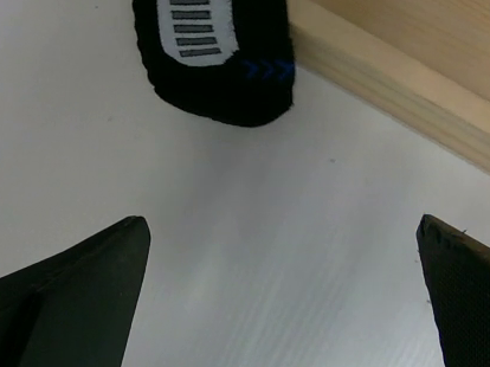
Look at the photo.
Along where the gripper points, the separation between its tips and the black sock near x=208, y=15 is five inches.
